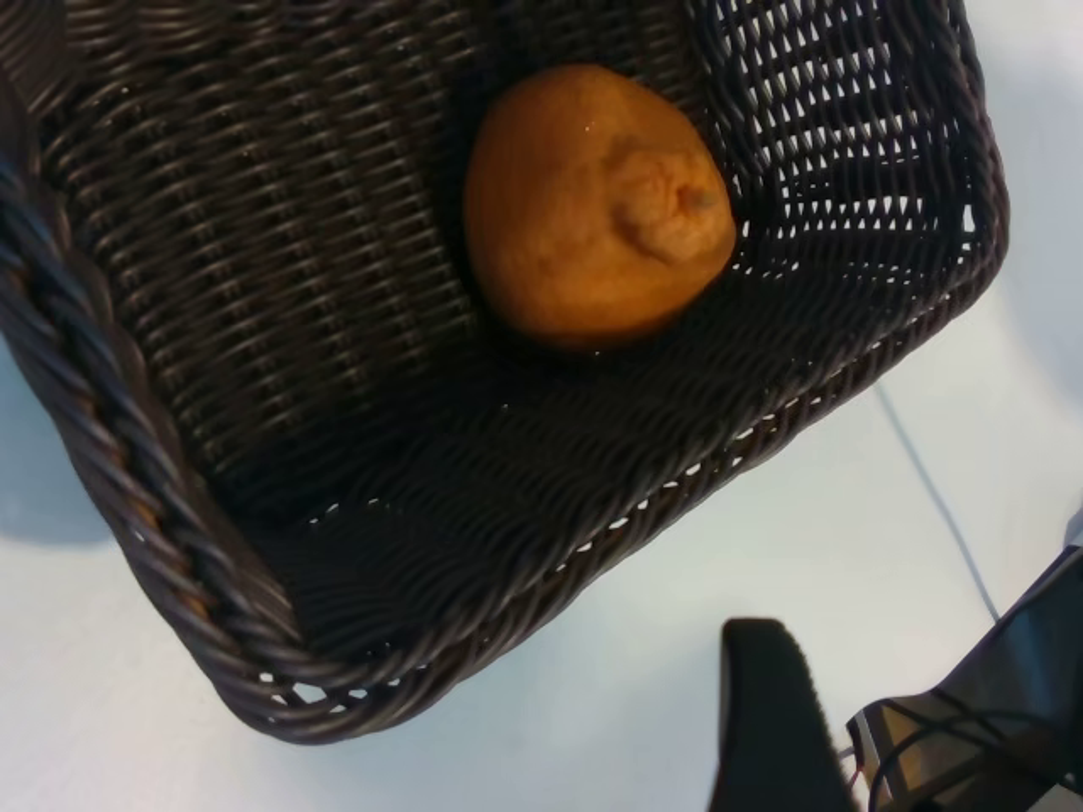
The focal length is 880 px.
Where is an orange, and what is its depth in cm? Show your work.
Position in the image: (593, 203)
Edge pixels: (525, 80), (651, 331)
Size in pixels = √((651 - 525)² + (331 - 80)²) = 281 px
True size ≈ 8.7 cm
Depth = focal length · true size / size in pixels = 880 · 8.7 / 281 = 27.2 cm
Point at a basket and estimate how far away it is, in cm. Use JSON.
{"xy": [102, 423], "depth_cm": 15.9}
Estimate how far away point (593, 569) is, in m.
0.209
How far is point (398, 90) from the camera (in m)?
0.258
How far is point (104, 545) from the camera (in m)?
0.226
